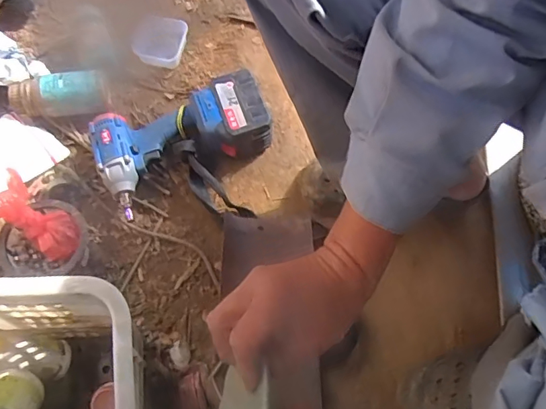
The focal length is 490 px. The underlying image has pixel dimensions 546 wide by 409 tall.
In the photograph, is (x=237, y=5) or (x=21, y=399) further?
(x=237, y=5)

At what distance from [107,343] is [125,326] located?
0.278 metres

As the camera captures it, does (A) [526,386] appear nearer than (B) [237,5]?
Yes

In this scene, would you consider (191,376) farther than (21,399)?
Yes

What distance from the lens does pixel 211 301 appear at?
2.202 feet

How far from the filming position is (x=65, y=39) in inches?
35.49

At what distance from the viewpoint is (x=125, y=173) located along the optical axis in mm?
698

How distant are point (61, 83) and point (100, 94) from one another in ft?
0.207

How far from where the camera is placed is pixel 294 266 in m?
0.408

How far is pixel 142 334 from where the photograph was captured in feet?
2.167

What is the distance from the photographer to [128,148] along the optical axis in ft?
2.333

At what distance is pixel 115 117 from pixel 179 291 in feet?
0.929

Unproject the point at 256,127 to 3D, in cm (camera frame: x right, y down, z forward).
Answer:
(-2.4, -11.2, 70.4)

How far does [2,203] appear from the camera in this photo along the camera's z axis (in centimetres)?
60.4

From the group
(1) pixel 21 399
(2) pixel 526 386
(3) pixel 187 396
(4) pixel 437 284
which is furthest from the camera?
(4) pixel 437 284

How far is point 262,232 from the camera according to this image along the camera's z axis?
700 mm

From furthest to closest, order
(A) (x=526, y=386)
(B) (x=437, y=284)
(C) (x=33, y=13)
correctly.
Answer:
1. (C) (x=33, y=13)
2. (B) (x=437, y=284)
3. (A) (x=526, y=386)

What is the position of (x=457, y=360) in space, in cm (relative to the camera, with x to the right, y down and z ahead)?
(22.5, 19.2, 61.5)

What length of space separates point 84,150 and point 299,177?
35.4 cm

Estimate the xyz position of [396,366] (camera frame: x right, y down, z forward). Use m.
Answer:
(0.165, 0.218, 0.666)

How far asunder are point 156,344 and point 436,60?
503mm

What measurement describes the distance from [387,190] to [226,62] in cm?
54.1

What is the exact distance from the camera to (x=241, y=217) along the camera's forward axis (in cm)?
71.7
